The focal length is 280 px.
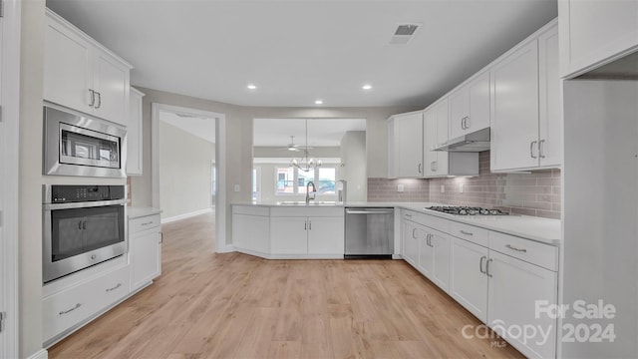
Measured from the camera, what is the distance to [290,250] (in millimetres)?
4020

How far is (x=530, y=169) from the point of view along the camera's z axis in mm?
2098

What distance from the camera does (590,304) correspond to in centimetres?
140

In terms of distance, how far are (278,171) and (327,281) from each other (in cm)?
975

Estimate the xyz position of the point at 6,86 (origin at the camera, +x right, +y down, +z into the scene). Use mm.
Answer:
(-1659, -495, 1461)

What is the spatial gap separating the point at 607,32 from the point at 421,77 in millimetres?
2305

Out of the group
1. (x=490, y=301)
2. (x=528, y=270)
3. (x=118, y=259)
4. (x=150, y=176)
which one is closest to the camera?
(x=528, y=270)

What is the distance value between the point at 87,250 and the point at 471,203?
392cm

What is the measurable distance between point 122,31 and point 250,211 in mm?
2663

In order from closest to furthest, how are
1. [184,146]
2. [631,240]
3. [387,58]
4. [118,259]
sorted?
[631,240], [118,259], [387,58], [184,146]

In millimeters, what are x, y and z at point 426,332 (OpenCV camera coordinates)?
(808, 1153, 2074)

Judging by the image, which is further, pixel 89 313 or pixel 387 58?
pixel 387 58

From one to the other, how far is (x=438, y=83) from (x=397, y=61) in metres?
0.97

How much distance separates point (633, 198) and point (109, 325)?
3.45 meters

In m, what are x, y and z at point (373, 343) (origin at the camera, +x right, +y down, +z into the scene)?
(0.38, 1.15, 1.93)

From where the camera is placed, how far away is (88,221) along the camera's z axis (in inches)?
83.8

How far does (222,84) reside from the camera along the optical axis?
3.65 meters

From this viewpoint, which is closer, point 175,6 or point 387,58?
point 175,6

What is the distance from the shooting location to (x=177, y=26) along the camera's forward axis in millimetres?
2316

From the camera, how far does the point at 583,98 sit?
1.42 m

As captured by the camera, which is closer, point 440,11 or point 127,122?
point 440,11

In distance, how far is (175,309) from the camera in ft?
8.00

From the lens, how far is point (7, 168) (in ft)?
4.80
